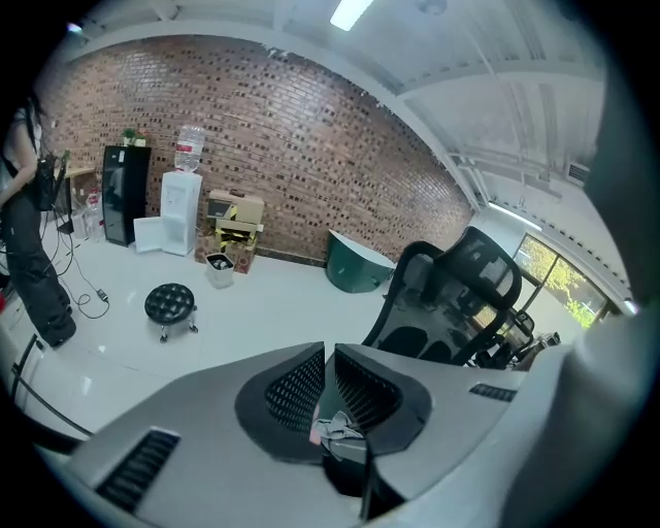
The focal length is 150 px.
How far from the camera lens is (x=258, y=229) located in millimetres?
1815

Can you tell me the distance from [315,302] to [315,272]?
1.969ft

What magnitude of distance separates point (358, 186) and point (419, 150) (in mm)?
1160

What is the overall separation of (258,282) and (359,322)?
3.946 ft

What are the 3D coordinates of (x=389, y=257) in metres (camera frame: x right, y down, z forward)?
(1.074, -0.074, 2.710)

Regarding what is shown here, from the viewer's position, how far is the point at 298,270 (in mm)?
2067

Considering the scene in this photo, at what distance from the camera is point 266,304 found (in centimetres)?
138.4

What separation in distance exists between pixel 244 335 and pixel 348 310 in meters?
1.134

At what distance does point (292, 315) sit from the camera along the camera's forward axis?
140.5 cm

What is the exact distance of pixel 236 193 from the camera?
135.0cm

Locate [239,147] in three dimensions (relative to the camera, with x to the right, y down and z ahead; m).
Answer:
(-0.963, -1.214, 1.306)

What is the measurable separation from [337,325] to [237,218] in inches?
57.97

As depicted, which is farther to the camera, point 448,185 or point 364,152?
point 448,185

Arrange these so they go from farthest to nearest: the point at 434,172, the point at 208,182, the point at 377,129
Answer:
1. the point at 434,172
2. the point at 377,129
3. the point at 208,182

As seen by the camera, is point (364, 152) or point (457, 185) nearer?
point (364, 152)

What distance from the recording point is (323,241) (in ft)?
7.246

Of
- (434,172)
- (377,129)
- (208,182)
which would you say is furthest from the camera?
(434,172)

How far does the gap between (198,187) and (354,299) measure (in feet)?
7.442

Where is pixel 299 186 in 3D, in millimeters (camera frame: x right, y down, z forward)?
(-363, -901, 1735)

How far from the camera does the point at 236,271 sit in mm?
1560

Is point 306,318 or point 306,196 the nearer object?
point 306,318

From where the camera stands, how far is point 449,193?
2397mm

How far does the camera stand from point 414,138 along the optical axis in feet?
5.663
